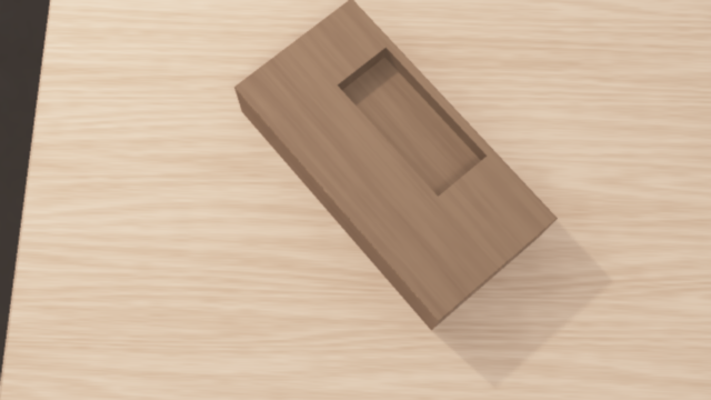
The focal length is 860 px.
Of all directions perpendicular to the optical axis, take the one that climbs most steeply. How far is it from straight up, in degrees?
about 74°

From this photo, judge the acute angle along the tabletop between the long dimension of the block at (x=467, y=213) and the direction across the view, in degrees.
about 50°

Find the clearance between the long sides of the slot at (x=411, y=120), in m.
about 0.04 m

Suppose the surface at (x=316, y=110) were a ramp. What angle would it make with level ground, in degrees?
about 0°

